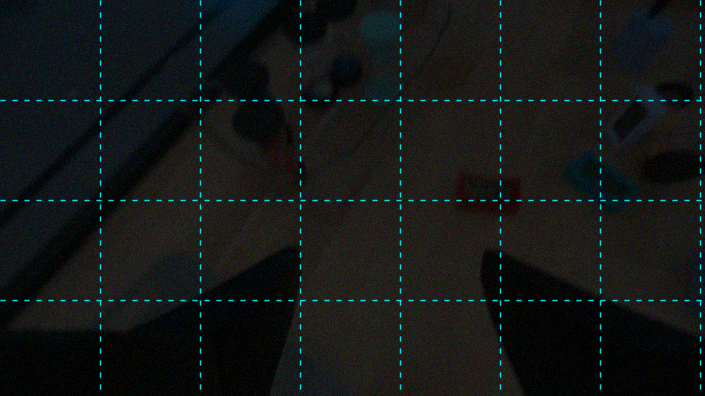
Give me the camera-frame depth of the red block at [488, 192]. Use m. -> 0.366
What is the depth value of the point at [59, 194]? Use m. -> 1.466
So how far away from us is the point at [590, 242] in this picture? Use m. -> 0.344
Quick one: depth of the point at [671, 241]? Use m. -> 0.339
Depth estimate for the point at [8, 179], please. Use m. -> 1.515
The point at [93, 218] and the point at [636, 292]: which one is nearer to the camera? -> point at [636, 292]
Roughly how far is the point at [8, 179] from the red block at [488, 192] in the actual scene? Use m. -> 1.994
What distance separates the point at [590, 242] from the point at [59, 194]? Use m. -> 1.845
